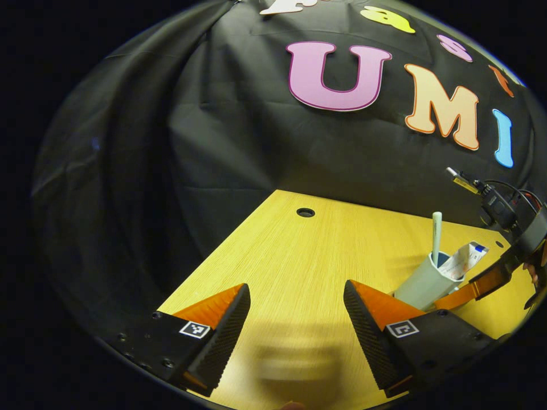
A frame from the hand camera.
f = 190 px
**Question:** depth of pixel <362, 253>
[A] 35 cm [B] 106 cm [C] 61 cm
**Answer:** [A] 35 cm

**Question:** what is distance of the bare wooden desk @ <298, 256> to the camera
[A] 34 cm [B] 14 cm [C] 22 cm [D] 9 cm
**Answer:** [A] 34 cm

**Question:** So how far away from us is pixel <407, 216> in this picture?
[A] 52 cm [B] 26 cm
**Answer:** [A] 52 cm

**Question:** Compute the norm of the vector from the bare wooden desk @ <298, 256> to pixel <375, 332>.
[A] 210 cm [B] 55 cm [C] 108 cm [D] 29 cm
**Answer:** [D] 29 cm

**Question:** Depth to pixel <375, 332>, please.
[A] 3 cm [B] 6 cm [C] 4 cm
**Answer:** [B] 6 cm

